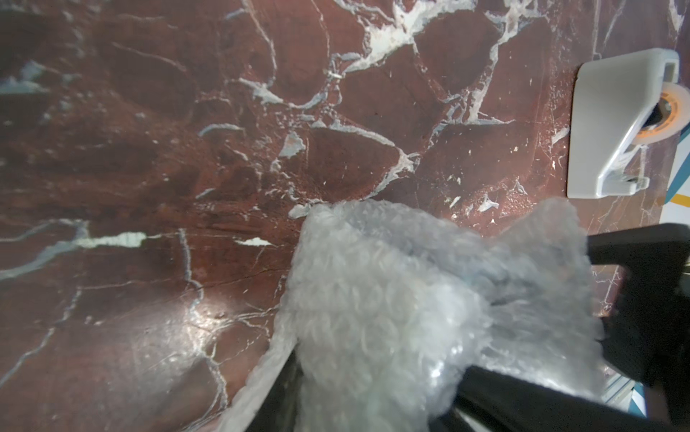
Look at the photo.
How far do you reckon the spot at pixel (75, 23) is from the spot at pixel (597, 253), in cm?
roughly 22.0 centimetres
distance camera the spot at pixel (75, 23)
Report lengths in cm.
It's roughly 8.4 centimetres from the lens.
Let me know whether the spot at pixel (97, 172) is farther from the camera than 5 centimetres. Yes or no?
Yes
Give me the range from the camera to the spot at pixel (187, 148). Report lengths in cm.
About 10.4 centimetres from the camera.
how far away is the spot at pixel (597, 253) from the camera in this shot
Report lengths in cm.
Roughly 10.5 centimetres.
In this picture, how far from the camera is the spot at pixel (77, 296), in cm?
9.5 centimetres, roughly.
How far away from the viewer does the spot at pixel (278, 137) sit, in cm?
I'd estimate 11.9 centimetres.
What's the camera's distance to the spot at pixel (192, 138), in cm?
The camera is 10.4 centimetres from the spot at pixel (192, 138).
